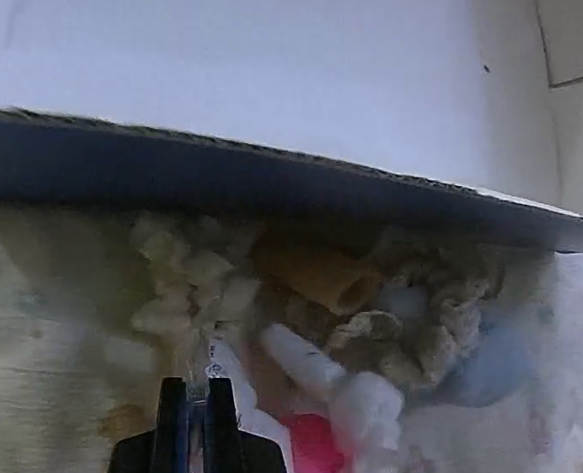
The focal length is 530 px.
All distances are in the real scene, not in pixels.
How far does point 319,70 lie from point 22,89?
132 mm

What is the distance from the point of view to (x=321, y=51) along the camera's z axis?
24.1cm

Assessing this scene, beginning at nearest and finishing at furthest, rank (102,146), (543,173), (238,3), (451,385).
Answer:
1. (102,146)
2. (451,385)
3. (238,3)
4. (543,173)

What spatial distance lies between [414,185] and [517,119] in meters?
0.230

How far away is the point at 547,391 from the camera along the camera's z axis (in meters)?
0.277

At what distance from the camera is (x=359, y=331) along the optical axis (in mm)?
183

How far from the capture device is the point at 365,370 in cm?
18.0

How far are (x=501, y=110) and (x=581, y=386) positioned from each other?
17.8 cm

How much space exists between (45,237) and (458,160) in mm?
207

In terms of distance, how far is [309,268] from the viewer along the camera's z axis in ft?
0.619

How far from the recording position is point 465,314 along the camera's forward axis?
0.594ft

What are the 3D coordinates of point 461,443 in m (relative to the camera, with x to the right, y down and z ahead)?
(0.088, 0.100, 0.239)

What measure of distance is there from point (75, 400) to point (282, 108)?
0.147m

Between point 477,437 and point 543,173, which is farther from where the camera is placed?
point 543,173

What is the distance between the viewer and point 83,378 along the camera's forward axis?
16.8 centimetres

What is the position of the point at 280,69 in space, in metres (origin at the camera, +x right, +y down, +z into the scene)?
(-0.003, -0.075, 0.230)

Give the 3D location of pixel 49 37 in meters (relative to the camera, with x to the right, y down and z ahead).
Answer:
(-0.096, -0.083, 0.188)

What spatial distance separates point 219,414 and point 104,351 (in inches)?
3.39

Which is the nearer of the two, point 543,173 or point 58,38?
point 58,38

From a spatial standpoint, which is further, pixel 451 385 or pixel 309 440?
pixel 451 385

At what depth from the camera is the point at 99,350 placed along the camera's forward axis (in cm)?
17.3

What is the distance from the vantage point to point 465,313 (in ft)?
0.594

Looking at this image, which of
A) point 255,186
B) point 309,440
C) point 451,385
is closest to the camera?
point 255,186
